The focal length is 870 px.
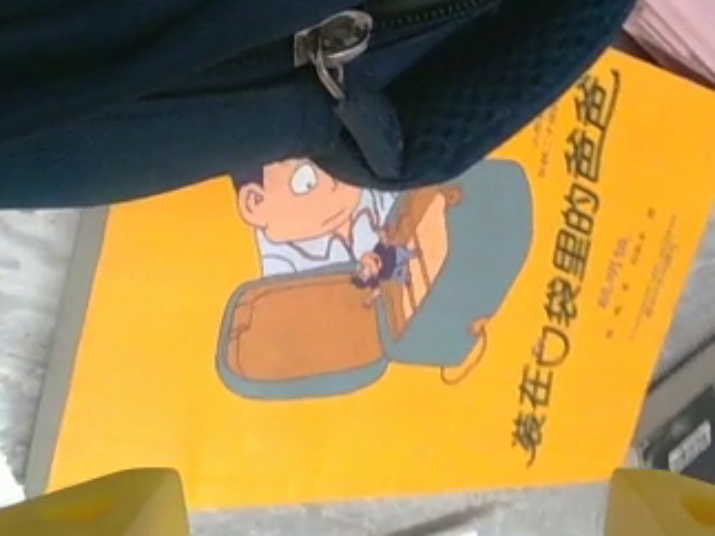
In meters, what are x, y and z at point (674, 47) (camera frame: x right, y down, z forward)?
(0.102, -0.071, 0.273)

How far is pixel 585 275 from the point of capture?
281 millimetres

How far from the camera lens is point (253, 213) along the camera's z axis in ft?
0.67

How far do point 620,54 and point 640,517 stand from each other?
0.20 metres

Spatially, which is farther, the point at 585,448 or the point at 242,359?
the point at 585,448

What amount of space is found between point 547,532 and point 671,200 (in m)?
0.13

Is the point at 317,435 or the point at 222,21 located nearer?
the point at 222,21

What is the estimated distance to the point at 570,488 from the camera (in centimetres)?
33.4

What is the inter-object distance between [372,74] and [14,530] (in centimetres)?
10.6

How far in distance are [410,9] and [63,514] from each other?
107mm

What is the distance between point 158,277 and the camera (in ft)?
0.64

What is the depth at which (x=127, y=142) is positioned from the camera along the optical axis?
0.15 m

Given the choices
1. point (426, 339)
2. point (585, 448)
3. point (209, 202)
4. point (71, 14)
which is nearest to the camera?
point (71, 14)

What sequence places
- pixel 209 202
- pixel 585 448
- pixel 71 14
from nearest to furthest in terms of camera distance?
pixel 71 14 → pixel 209 202 → pixel 585 448

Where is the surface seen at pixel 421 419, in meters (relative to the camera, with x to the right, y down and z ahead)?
(0.019, 0.044, 0.257)

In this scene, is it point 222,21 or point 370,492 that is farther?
point 370,492

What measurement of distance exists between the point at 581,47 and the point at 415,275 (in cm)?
9.2

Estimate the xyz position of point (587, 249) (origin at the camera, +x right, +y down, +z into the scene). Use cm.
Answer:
(7.4, -0.6, 27.8)

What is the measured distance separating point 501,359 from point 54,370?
0.438 feet

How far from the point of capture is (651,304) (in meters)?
0.30

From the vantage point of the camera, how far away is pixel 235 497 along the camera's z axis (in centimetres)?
22.5

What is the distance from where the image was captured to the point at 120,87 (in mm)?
138

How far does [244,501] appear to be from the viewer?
0.23 meters
